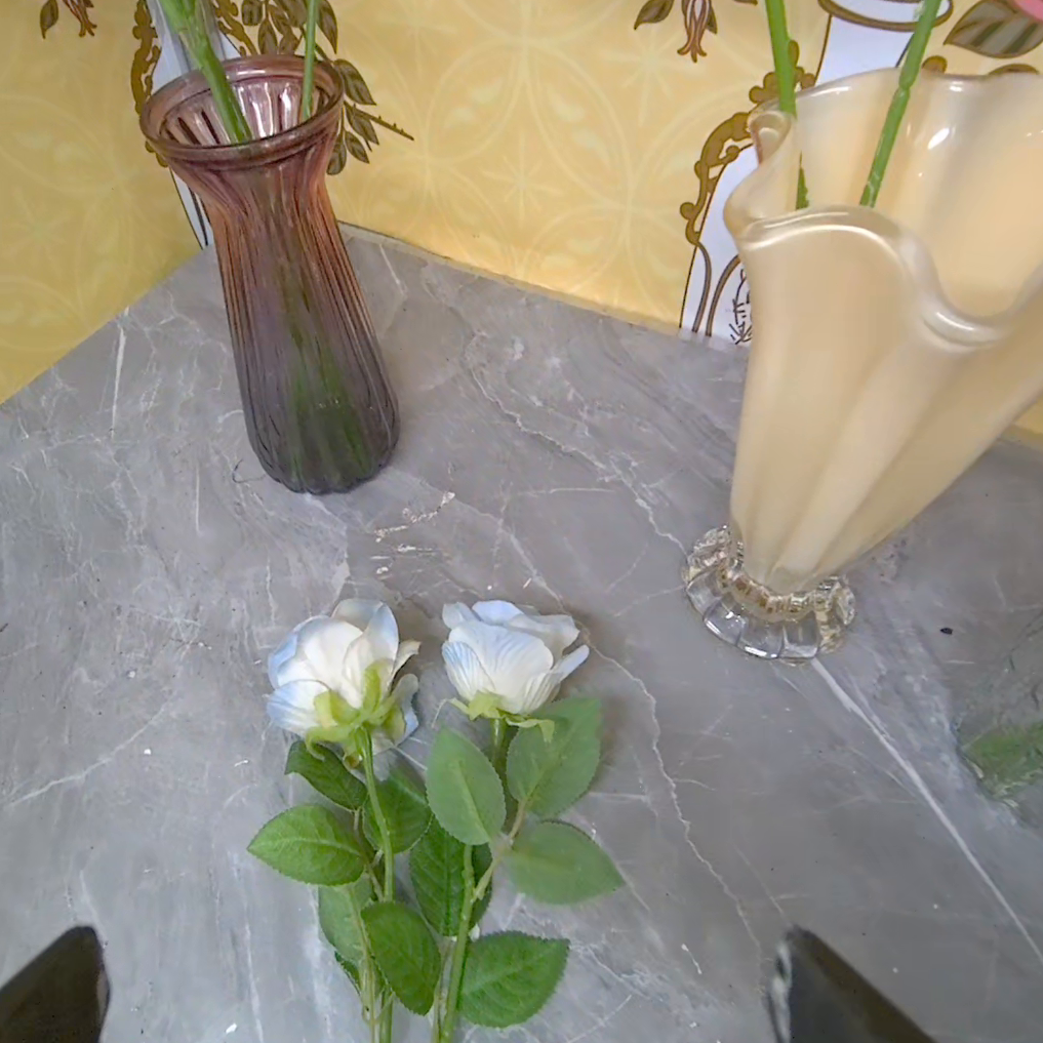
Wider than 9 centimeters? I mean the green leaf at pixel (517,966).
no

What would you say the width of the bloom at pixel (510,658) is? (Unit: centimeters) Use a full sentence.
In reality, the bloom at pixel (510,658) is 6.9 centimeters wide.

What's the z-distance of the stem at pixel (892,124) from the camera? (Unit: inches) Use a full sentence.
The stem at pixel (892,124) has a depth from the camera of 10.1 inches.

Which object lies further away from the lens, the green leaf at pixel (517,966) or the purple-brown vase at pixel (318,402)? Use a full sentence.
Depth comparison of the green leaf at pixel (517,966) and the purple-brown vase at pixel (318,402): the farther is the purple-brown vase.

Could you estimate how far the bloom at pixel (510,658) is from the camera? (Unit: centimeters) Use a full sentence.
The range from the camera to the bloom at pixel (510,658) is 32.5 centimeters.

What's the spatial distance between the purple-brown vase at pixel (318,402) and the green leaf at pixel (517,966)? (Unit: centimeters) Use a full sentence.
Measured point to point, the purple-brown vase at pixel (318,402) and the green leaf at pixel (517,966) are 29.9 centimeters apart.

